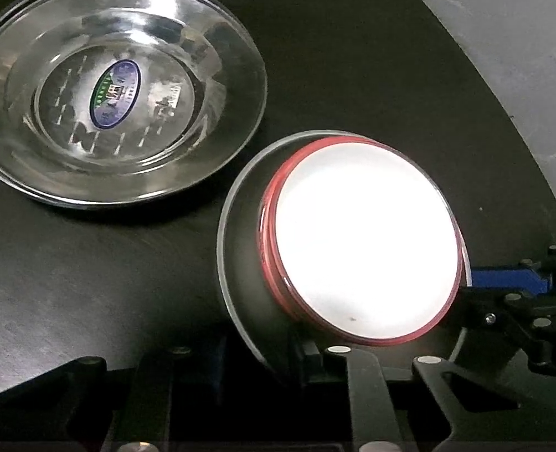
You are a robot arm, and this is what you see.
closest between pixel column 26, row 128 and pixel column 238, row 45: pixel column 26, row 128
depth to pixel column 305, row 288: 13.9 centimetres
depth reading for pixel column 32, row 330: 14.7 centimetres
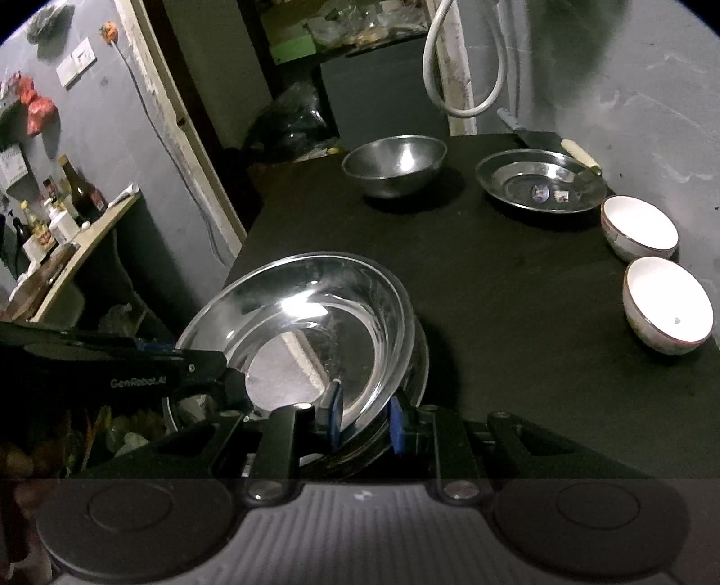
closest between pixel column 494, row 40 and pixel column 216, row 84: pixel column 494, row 40
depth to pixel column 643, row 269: 19.3 centimetres
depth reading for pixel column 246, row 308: 23.8 centimetres
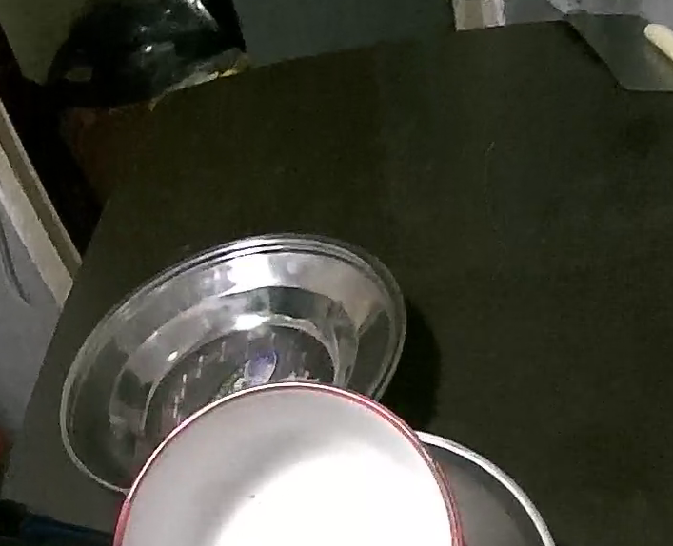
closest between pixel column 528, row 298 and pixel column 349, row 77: pixel column 528, row 298
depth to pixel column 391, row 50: 65.9 centimetres
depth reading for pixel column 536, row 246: 37.8 centimetres
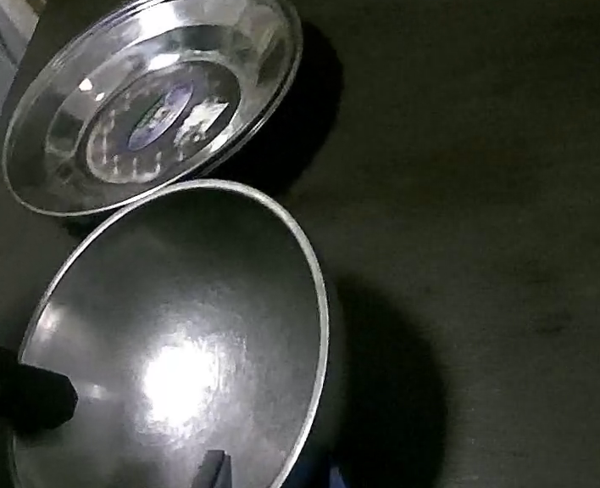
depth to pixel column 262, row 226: 18.0 centimetres
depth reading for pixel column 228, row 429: 17.5 centimetres
